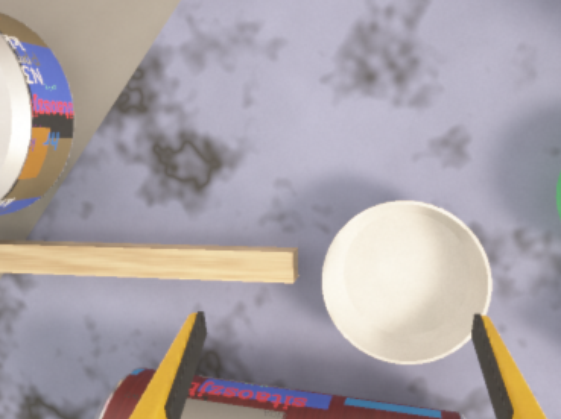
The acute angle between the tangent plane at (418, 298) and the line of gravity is 90 degrees.
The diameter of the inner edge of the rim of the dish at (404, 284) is 2 inches.
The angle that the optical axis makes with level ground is 74 degrees.
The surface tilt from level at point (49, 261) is 0 degrees.
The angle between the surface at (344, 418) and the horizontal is 73 degrees.
